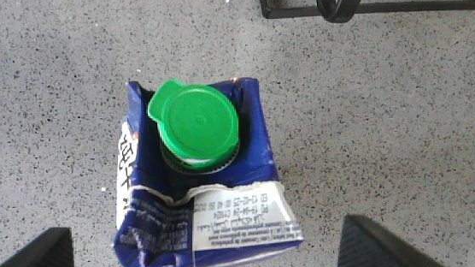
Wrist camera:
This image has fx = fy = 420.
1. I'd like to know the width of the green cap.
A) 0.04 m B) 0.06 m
A
